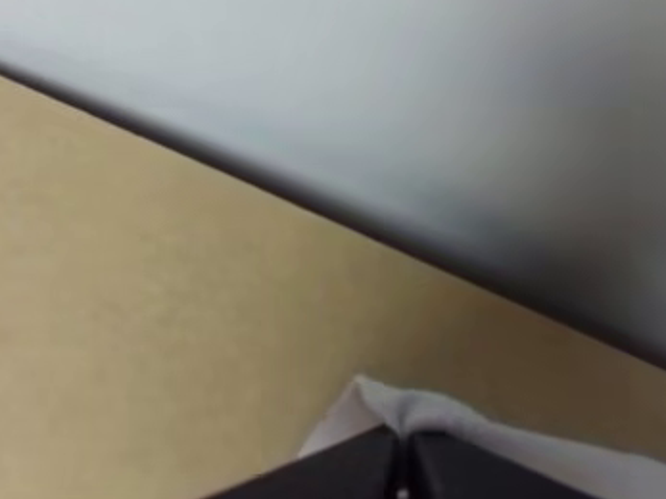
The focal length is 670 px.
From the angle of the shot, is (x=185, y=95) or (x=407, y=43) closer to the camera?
(x=407, y=43)

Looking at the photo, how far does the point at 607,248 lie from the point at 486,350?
0.196 ft

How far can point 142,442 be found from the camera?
0.561ft

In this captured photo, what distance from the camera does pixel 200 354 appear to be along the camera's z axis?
187mm

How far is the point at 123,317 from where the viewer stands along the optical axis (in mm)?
185

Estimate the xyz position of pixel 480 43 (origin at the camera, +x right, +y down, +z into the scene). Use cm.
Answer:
(3.9, -5.6, 17.0)

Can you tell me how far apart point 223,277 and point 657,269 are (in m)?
0.156

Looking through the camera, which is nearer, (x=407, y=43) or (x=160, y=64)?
(x=407, y=43)

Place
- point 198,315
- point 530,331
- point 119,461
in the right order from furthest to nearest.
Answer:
point 530,331 > point 198,315 > point 119,461

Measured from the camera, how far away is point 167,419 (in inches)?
6.93

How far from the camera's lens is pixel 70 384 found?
0.564 feet

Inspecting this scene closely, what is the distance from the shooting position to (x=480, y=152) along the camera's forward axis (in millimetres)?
205

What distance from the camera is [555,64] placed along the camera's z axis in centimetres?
16.8

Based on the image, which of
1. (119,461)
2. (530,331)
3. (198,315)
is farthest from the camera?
(530,331)

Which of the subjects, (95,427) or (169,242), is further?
(169,242)

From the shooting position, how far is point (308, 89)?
200mm

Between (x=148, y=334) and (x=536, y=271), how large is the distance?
145 mm

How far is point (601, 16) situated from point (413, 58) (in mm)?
54

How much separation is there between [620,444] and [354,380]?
10.2cm

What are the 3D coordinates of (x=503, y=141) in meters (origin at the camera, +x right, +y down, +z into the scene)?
(0.052, -0.034, 0.197)

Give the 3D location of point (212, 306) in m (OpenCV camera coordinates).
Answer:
(-0.036, 0.017, 0.195)

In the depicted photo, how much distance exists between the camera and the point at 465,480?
7.2 centimetres
